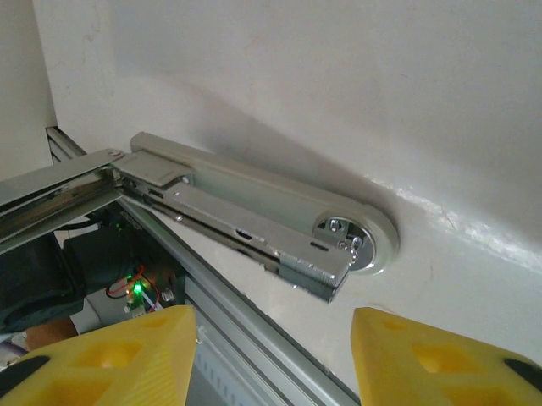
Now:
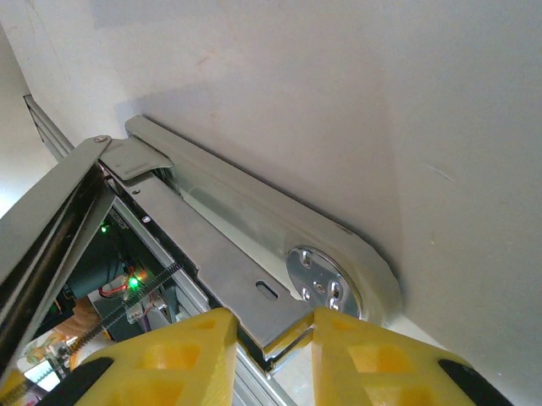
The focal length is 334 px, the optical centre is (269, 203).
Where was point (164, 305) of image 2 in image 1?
[172, 297]
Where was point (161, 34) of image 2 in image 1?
[218, 37]
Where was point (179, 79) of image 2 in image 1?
[227, 68]
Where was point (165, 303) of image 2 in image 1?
[173, 295]
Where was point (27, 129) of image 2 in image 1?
[43, 158]
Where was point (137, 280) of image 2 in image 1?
[142, 285]
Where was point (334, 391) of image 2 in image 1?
on the gripper
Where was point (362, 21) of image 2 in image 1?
out of view
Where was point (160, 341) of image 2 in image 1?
on the gripper
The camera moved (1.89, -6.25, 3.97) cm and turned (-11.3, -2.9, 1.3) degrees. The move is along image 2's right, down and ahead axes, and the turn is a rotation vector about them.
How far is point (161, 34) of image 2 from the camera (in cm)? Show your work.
Match in image 1: (218, 37)
Lens distortion: small
With the camera's turn undone = (218, 37) rotated by (11.3, 2.9, -1.3) degrees = (225, -52)
Shift in y = -52 - 34 = -86 px
Pixels from centre = -52 - 203 = -255 px
Depth = (focal length × move down - pixels from centre × move ahead) / shift = (334 × (-6.25) - (-255) × 3.97) / (-86) = (-2087.5 - (-1012.35)) / (-86) = -1075.15 / (-86) = 12.5 cm
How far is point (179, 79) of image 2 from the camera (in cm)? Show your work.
Match in image 1: (227, 68)
Lens distortion: small
With the camera's turn undone = (227, 68) rotated by (11.3, 2.9, -1.3) degrees = (236, -14)
Shift in y = -14 - 79 = -93 px
Pixels from centre = -14 - 203 = -217 px
Depth = (focal length × move down - pixels from centre × move ahead) / shift = (334 × (-6.25) - (-217) × 3.97) / (-93) = (-2087.5 - (-861.49)) / (-93) = -1226.01 / (-93) = 13.2 cm
